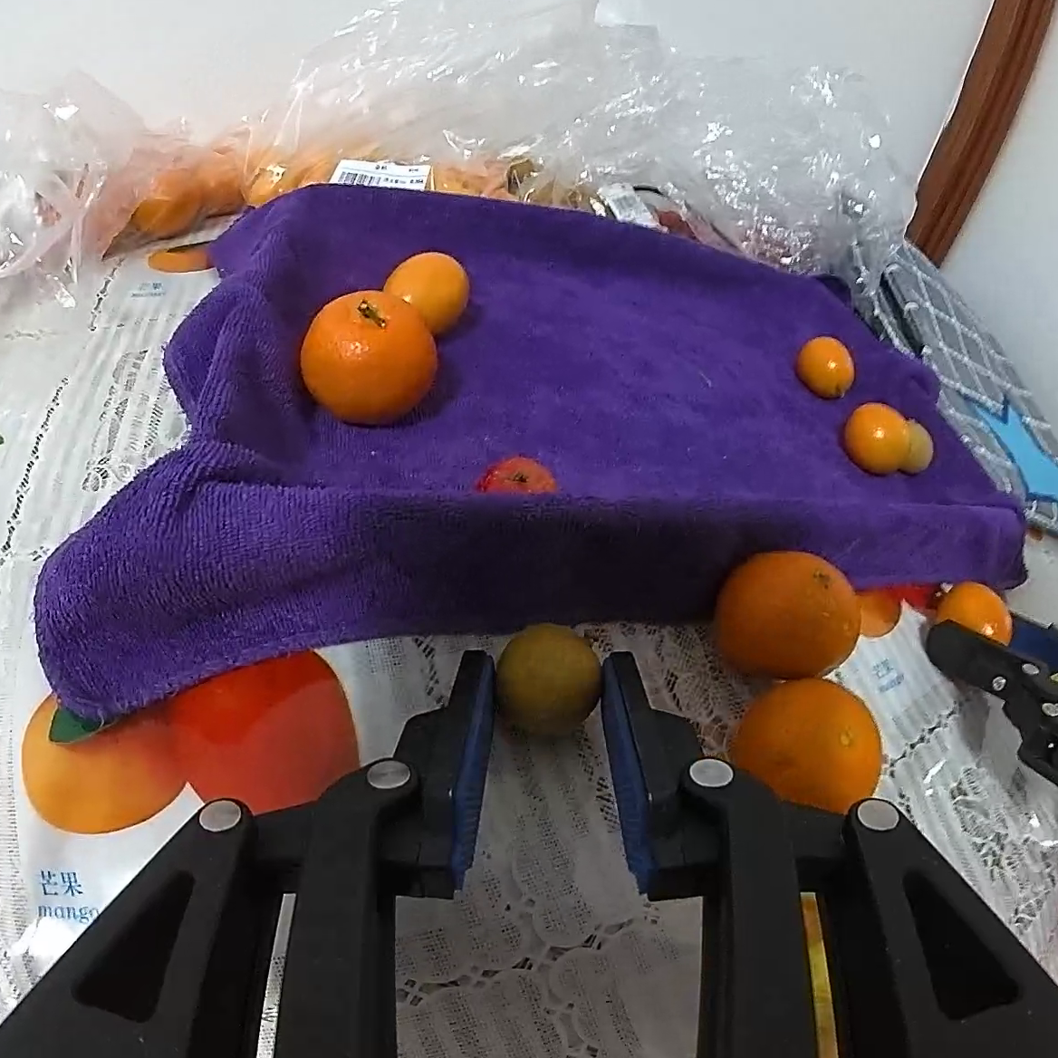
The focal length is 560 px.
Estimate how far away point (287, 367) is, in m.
0.15
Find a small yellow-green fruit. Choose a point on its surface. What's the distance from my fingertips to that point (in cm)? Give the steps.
Where the fingertips would meet: pixel (548, 669), depth ~ 13.1 cm
Small yellow-green fruit: pixel (550, 678), depth ~ 11.3 cm
Forward = object depth - fingertip depth = 11.3 - 13.1 = -1.8 cm
Right of the fingertips ~ 0.1 cm
Down from the fingertips ~ -0.3 cm
Total distance = sqrt(forward**2 + right**2 + down**2) = sqrt((-1.8)**2 + 0.1**2 + (-0.3)**2) = 1.8 cm
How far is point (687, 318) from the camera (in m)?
0.29
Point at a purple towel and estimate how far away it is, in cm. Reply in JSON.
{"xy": [603, 351], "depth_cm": 23.5}
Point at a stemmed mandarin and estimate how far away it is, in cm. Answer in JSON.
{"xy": [368, 356], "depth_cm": 14.6}
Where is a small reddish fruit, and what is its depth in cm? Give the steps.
Location: (516, 476)
Edges: (484, 475), (552, 475)
Span in the image = 552 - 484 = 68 px
True span ~ 1.8 cm
Distance from the camera = focal length * true span / span in the image = 560 * 1.8 / 68 = 14.8 cm
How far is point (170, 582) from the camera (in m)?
0.09
